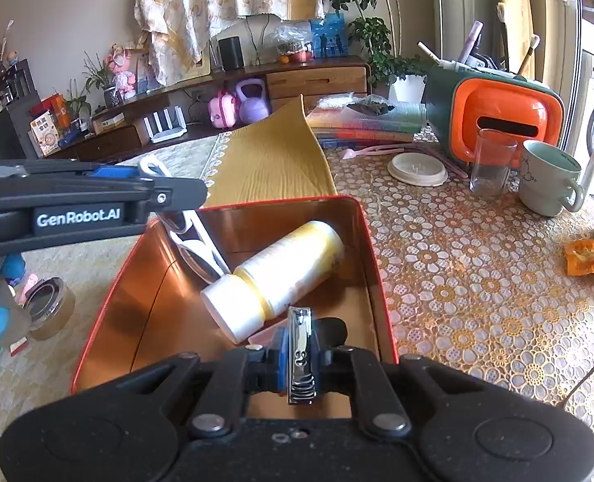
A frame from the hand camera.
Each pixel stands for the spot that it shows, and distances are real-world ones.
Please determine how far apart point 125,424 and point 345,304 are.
It's about 19.8 cm.
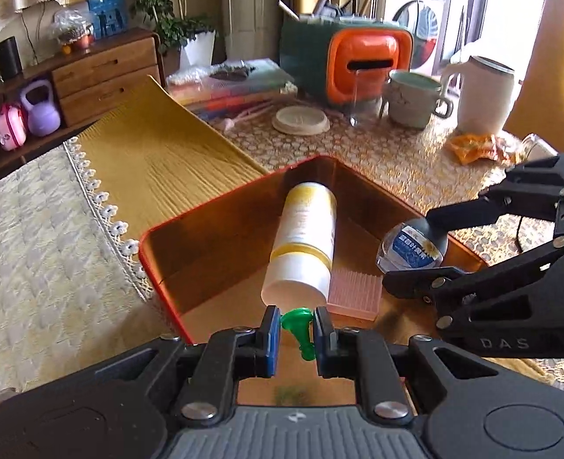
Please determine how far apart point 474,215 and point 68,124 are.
It's about 162.0 cm.
